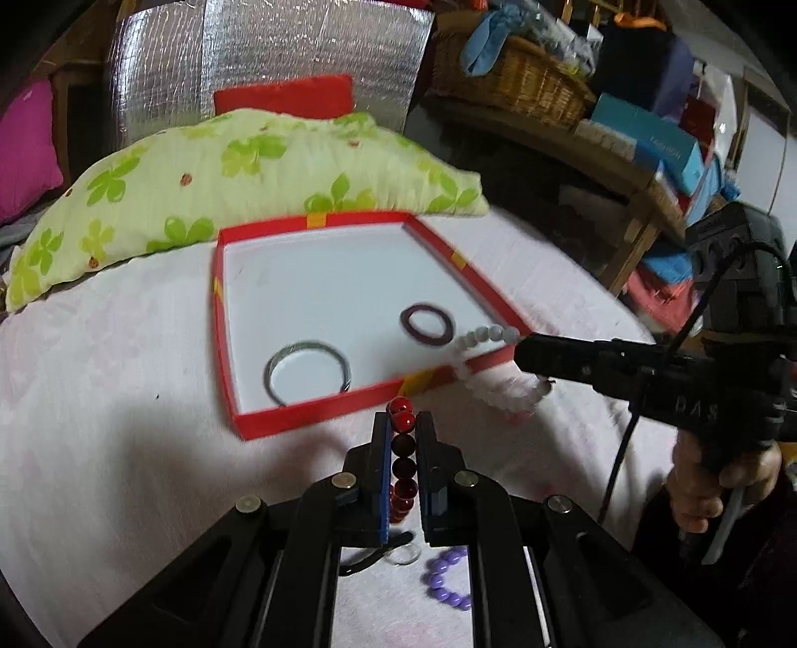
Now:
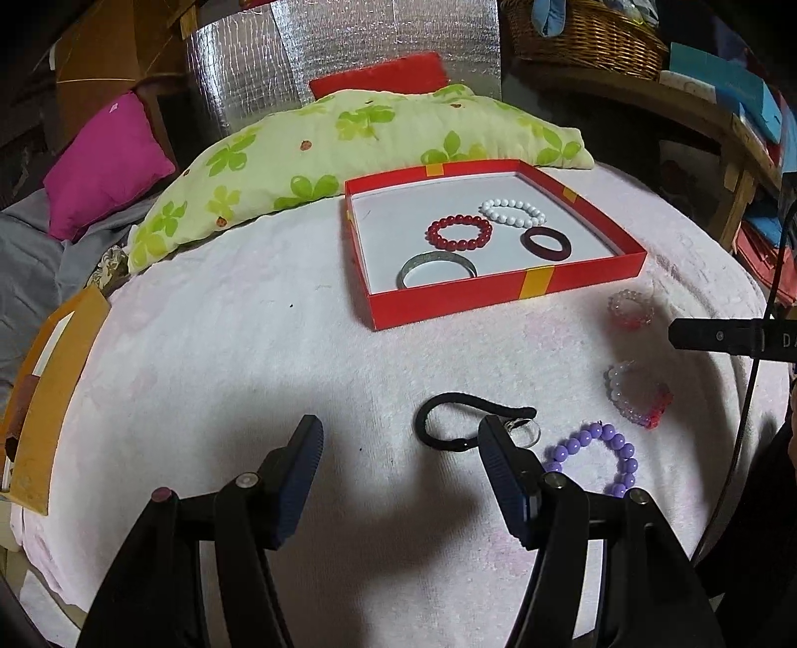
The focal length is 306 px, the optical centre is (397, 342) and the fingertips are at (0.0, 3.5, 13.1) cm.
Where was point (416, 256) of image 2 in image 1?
[286, 348]
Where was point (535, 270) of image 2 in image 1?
[412, 378]
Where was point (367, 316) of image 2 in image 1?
[234, 425]
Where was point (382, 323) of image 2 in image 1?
[250, 434]
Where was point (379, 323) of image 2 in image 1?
[247, 434]
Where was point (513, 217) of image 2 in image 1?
[395, 287]
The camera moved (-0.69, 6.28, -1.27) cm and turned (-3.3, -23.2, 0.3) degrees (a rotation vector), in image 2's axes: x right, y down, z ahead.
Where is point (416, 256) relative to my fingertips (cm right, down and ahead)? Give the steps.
In image 1: (286, 348)
Lens distortion: small
Without the rotation = (286, 348) rotated by (3.3, 23.2, -0.3) degrees = (414, 331)
Disparity in y = 331 - 256 = 75 px
Pixels from centre = 331 - 342 = -11 px
Depth = (focal length * move down - pixels from centre * move ahead) / disparity = (306 * 6.28 - (-11) * (-1.27)) / 75 = (1921.68 - 13.97) / 75 = 1907.71 / 75 = 25.4 cm
Right of the camera = (x - centre x) * depth / focal length = (416 - 397) * 25.4 / 306 = 1.6 cm
Down from the camera = (y - centre y) * depth / focal length = (256 - 342) * 25.4 / 306 = -7.1 cm
From the fingertips = (right, down, depth) - fingertips = (1.6, -7.1, 25.4) - (0.0, 3.5, 13.1) = (1.6, -10.6, 12.3) cm
Between the fingers? no
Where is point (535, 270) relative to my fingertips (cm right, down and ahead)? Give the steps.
In image 1: (412, 378)
Lens distortion: too large to triangulate
Depth by eye ≈ 20.0 cm
Right of the camera ≈ 9.9 cm
Down from the camera ≈ -5.2 cm
From the fingertips = (right, down, depth) - fingertips = (9.9, -5.2, 20.0) - (0.0, 3.5, 13.1) = (9.9, -8.7, 6.9) cm
Between the fingers? no
